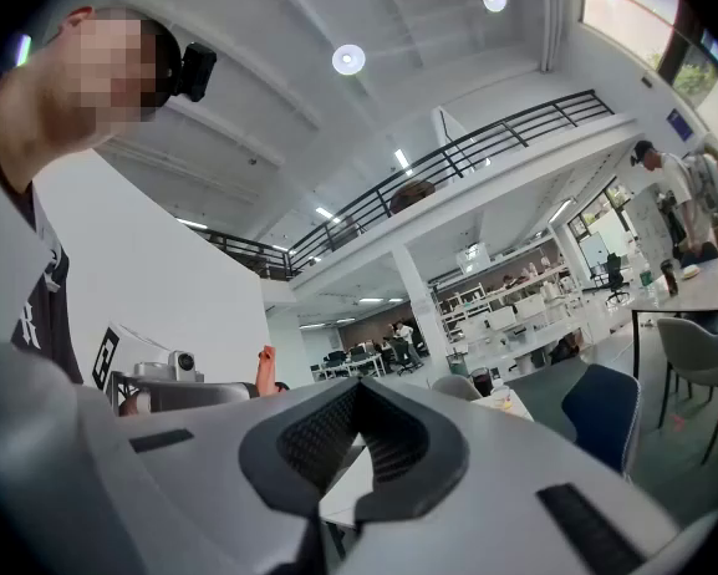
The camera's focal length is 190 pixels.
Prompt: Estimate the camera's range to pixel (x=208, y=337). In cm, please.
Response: ~96.8 centimetres.

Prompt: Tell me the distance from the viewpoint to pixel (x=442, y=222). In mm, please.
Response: ~2397 millimetres.

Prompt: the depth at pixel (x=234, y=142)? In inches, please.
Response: ~117.7 inches.

